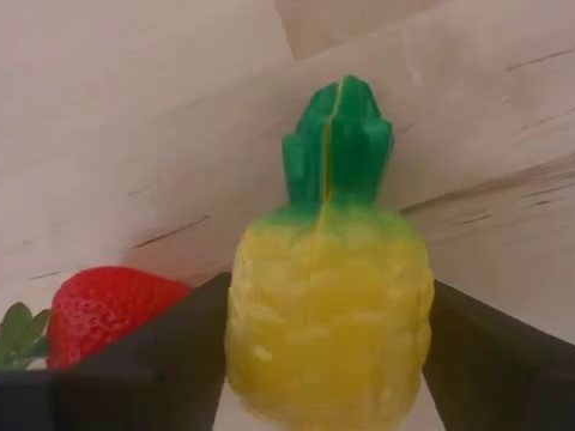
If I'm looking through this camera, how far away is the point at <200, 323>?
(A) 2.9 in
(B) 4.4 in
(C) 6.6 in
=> (A)
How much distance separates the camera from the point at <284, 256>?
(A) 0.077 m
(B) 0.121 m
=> (A)
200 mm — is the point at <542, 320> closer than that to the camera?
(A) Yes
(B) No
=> (A)
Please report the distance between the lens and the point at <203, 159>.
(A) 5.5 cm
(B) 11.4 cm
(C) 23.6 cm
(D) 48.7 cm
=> (B)
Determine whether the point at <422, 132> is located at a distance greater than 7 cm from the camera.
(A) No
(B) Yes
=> (B)
